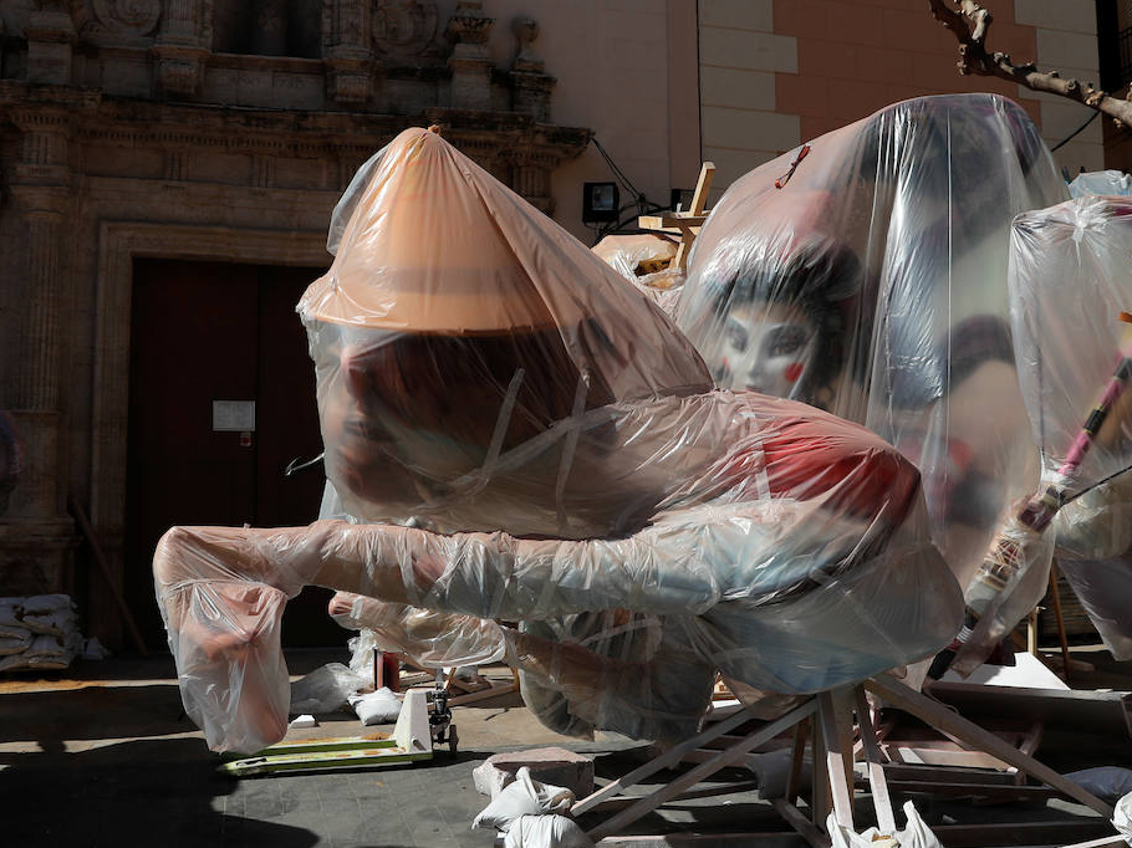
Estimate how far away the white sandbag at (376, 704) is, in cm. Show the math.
Edges: (351, 703), (402, 703)
True size ≈ 31.9 cm
Apparent size = 402 − 351 = 51 px
Focal length ≈ 1160 px
Distance from the camera = focal length × true size ÷ apparent size = 1160 × 31.9 ÷ 51 = 725.6 cm
